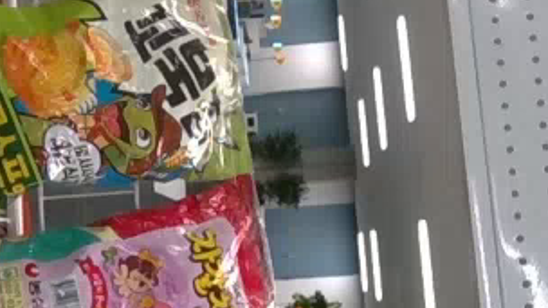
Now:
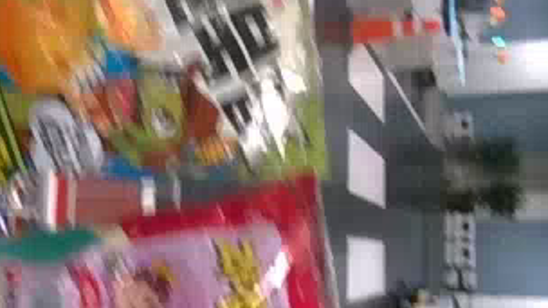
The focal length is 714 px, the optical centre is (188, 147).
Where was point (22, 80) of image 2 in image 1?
[35, 108]
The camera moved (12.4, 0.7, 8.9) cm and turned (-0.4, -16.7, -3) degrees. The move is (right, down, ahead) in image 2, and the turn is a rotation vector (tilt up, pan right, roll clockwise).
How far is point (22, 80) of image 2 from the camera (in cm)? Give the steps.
Same point in image 1: (35, 108)
Lens distortion: small
Without the rotation = (35, 108) rotated by (0.4, 16.7, 3) degrees = (248, 101)
Shift in x = 248 - 22 = 226 px
Pixels from centre = 248 - 188 = 60 px
Depth = (focal length × move right - pixels from centre × move ahead) / shift = (714 × 12.4 - 60 × 8.9) / 226 = (8853.6 - 534) / 226 = 8319.6 / 226 = 36.8 cm
